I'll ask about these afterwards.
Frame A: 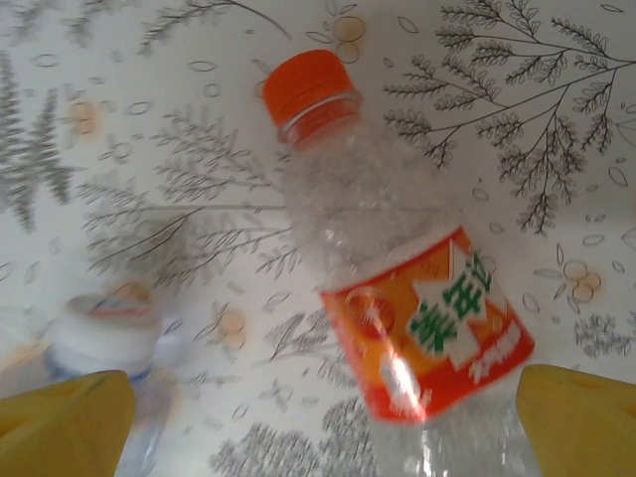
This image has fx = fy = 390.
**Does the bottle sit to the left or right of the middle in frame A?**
right

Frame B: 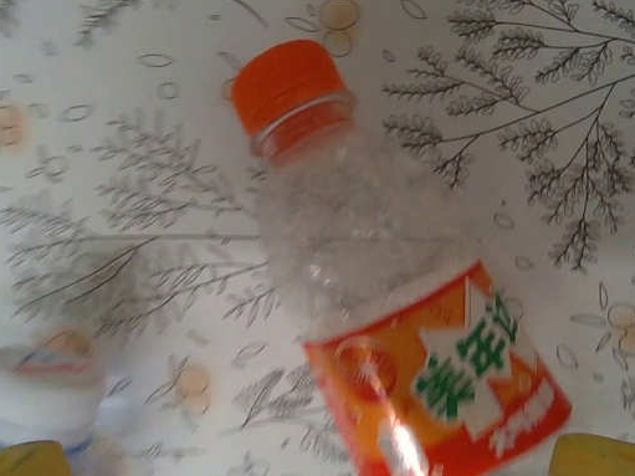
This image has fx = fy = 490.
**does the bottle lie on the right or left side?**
right

